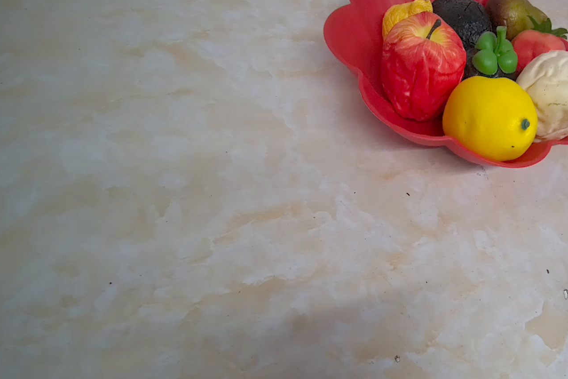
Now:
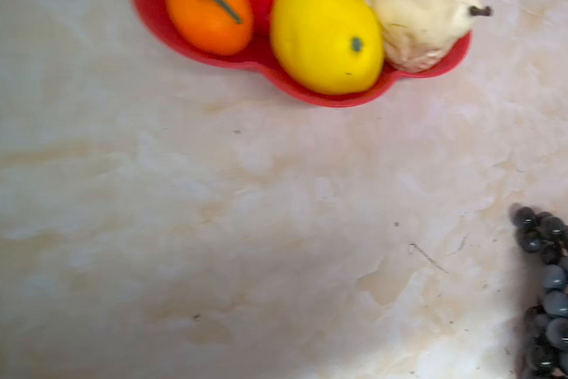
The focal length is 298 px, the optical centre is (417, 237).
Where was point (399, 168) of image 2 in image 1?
[538, 222]
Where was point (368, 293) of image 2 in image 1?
[538, 337]
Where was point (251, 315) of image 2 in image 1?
[442, 357]
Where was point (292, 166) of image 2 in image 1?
[454, 221]
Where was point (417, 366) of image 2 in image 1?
out of view
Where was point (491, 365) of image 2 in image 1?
out of view
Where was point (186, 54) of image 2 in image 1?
[400, 131]
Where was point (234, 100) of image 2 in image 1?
[403, 169]
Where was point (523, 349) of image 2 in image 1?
out of view
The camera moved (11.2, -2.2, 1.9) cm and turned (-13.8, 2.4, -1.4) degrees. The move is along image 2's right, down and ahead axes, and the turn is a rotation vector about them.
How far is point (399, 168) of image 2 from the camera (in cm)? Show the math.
Match in image 1: (538, 222)
Lens distortion: small
With the camera's turn undone = (538, 222) rotated by (13.8, -2.4, 1.4) degrees = (529, 152)
Parallax in x = 529 - 399 = 130 px
Pixels from centre = 529 - 417 = 112 px
Depth = (focal length · move right - pixels from centre · move ahead) / parallax = (298 · 11.2 - 112 · 1.9) / 130 = (3337.6 - 212.8) / 130 = 3124.8 / 130 = 24.0 cm
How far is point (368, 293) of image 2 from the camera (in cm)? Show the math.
Match in image 1: (538, 337)
Lens distortion: small, but non-square pixels can throw off triangulation
Estimated depth ≈ 21.2 cm
